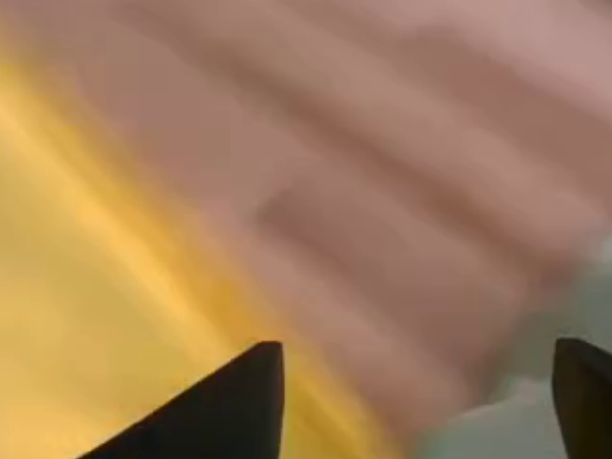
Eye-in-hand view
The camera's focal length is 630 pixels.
What's the length of the vector from the spot at pixel <283, 53> to the spot at pixel <223, 121> (mm)? Answer in JSON.
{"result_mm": 39}

Guess how far the spot at pixel <130, 454> is from the lens. (in mm) Answer in JSON.
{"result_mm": 67}

What's the distance from my viewpoint to the spot at pixel <223, 121> (mm)? Answer in JSON.
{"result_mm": 269}

Which is farther out, the spot at pixel <552, 90> or the spot at pixel <57, 107>? Answer in JSON.
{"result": "spot at pixel <57, 107>"}

Camera-to-spot at pixel <609, 70> range (mm)? Answer in JSON.
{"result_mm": 245}

Guess how far the spot at pixel <283, 95> is from the lens. (in mm) Answer in JSON.
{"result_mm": 267}

